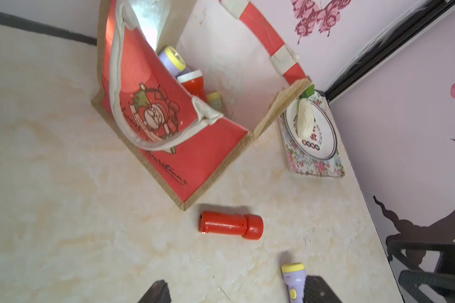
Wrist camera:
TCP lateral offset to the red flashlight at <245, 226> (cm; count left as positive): -1.9
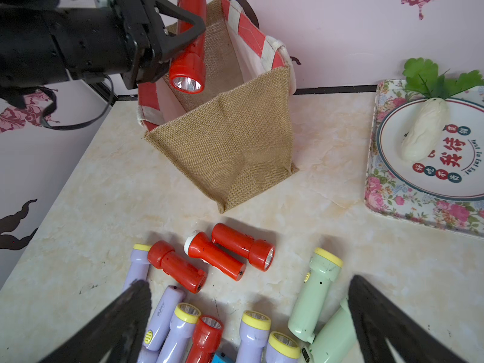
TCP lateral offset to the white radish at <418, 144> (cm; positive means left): -28.8
